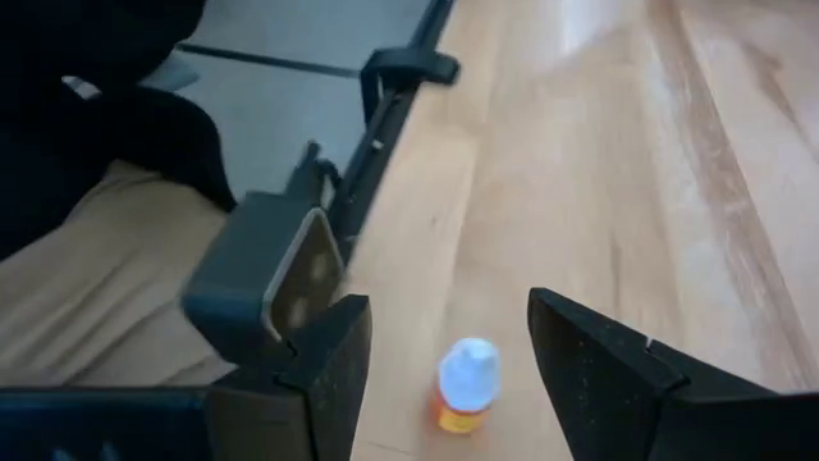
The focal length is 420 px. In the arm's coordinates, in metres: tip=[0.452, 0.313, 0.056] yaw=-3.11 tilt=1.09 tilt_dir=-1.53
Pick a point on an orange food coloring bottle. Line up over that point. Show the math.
Orange food coloring bottle: pixel (465, 383)
Where the gripper would land: (444, 378)
Error right in the picture ≈ 0.002 m
Error up in the picture ≈ -0.016 m
Picture right, in the arm's axes = (cos(yaw), sin(yaw)) = (cos(-3.11), sin(-3.11)) = (-1.000, -0.032)
Picture up, in the arm's axes = (-sin(yaw), cos(yaw)) = (0.032, -1.000)
Move = error right * picture right + error up * picture up = 0.002 * (-1.000, -0.032) + (-0.016) * (0.032, -1.000) = (-0.003, 0.016) m
Goal = tip + move = (0.452, 0.313) + (-0.003, 0.016) = (0.449, 0.329) m
Length of the move = sqrt((-0.003)^2 + 0.016^2) = 0.016 m
Lined up before the move (within 0.02 m)? 0.016 < 0.02, so yes
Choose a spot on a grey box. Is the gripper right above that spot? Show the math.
Grey box: pixel (275, 277)
Where the gripper would land: (444, 378)
Error right in the picture ≈ -0.047 m
Error up in the picture ≈ 0.005 m
Picture right, in the arm's axes = (cos(yaw), sin(yaw)) = (cos(-3.11), sin(-3.11)) = (-1.000, -0.032)
Picture up, in the arm's axes = (-sin(yaw), cos(yaw)) = (0.032, -1.000)
Move = error right * picture right + error up * picture up = -0.047 * (-1.000, -0.032) + 0.005 * (0.032, -1.000) = (0.047, -0.003) m
Goal = tip + move = (0.452, 0.313) + (0.047, -0.003) = (0.499, 0.310) m
Length of the move = sqrt(0.047^2 + (-0.003)^2) = 0.047 m
Lined up (within 0.02 m)? 0.047 >= 0.02, so no
